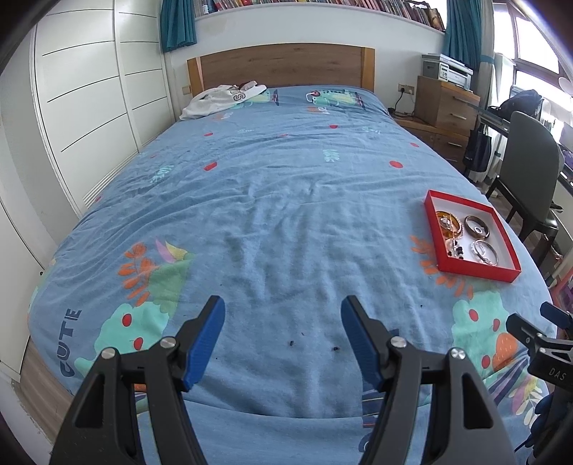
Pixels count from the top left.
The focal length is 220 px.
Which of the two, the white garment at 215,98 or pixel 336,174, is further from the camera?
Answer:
The white garment at 215,98
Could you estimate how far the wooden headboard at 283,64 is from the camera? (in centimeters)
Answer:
135.0 cm
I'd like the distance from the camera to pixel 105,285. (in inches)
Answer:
12.6 in
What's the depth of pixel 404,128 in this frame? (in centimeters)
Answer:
135.7 cm
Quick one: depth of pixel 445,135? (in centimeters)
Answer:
131.2 cm
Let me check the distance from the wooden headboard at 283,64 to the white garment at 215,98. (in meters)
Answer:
0.649 m
